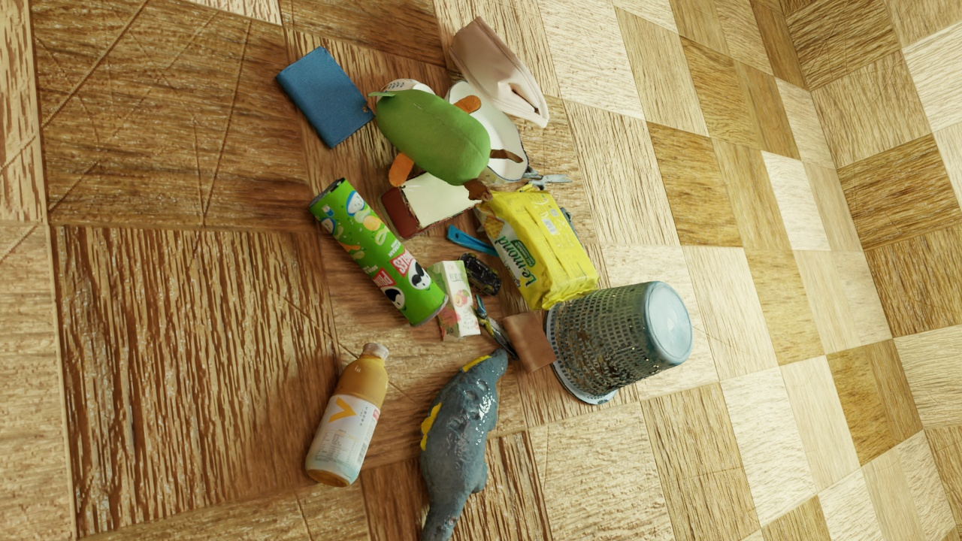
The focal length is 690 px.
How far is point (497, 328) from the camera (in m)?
1.12
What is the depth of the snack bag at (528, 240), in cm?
119.5
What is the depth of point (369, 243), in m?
0.96
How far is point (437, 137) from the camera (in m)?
1.01
